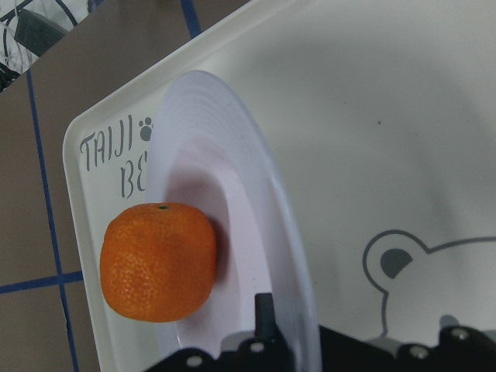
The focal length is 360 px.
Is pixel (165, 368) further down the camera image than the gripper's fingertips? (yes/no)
yes
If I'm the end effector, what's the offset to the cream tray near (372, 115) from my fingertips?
right by 5.5cm, then up by 9.3cm, then forward by 4.4cm
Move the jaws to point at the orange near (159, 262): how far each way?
left by 5.9cm, then up by 1.6cm
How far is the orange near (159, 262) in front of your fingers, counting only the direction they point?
2.9cm
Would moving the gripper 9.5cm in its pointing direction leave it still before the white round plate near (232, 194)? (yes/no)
no
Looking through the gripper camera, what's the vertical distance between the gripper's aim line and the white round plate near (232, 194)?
up by 5.0cm
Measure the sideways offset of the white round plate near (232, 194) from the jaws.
left by 2.2cm
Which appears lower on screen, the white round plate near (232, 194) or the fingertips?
the fingertips
